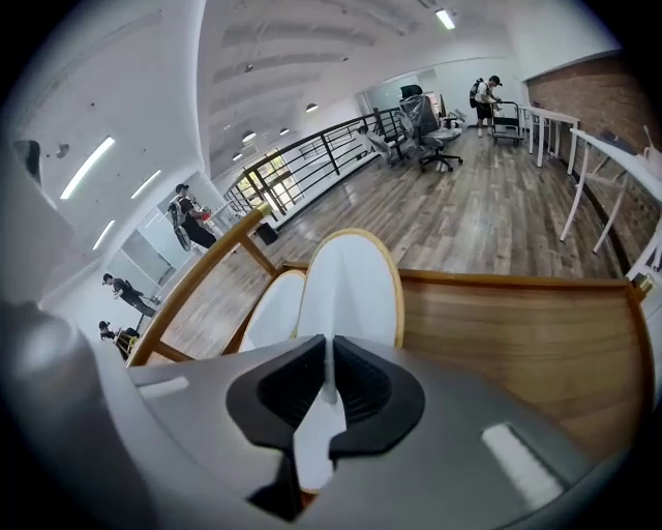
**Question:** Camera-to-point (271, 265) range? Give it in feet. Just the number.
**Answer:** 1.0

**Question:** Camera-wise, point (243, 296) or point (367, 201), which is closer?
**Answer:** point (243, 296)

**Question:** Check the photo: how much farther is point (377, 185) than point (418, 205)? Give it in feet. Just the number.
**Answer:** 2.2

